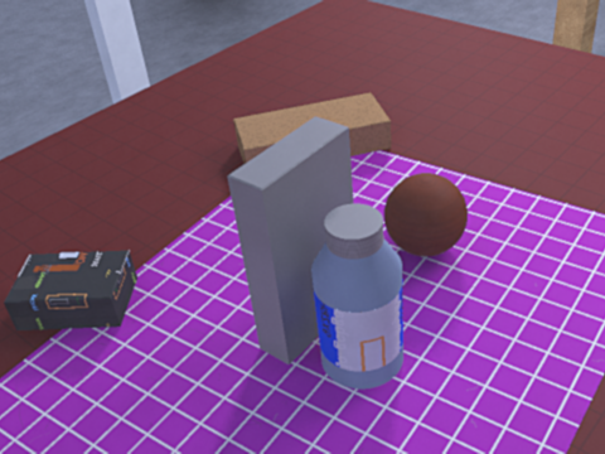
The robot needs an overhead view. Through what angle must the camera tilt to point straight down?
53 deg
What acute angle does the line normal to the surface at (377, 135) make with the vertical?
90 deg
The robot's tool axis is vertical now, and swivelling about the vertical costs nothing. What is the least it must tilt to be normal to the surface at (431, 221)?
62 deg
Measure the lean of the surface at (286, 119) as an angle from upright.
90 deg
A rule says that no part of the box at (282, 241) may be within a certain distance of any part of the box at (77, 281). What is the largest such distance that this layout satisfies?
9 cm
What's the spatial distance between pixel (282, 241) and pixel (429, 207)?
12 cm
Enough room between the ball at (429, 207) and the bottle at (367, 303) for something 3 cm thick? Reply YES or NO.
YES
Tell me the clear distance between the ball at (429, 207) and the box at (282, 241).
4 cm
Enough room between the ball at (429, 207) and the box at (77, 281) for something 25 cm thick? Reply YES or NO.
NO
